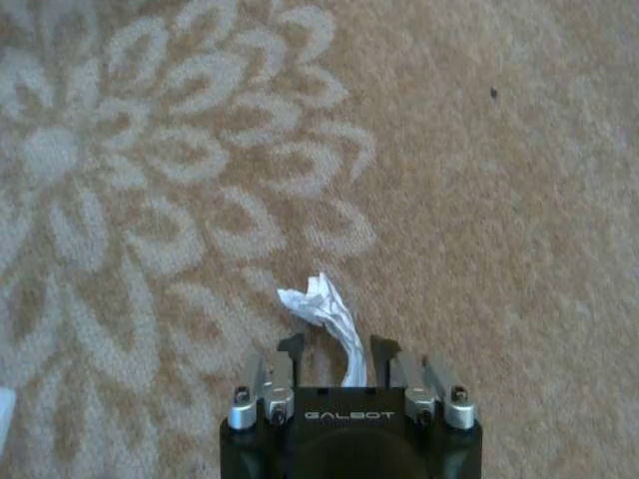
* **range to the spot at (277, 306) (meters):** 0.213
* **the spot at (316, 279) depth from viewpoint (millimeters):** 219
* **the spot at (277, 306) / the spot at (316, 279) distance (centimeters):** 2.9
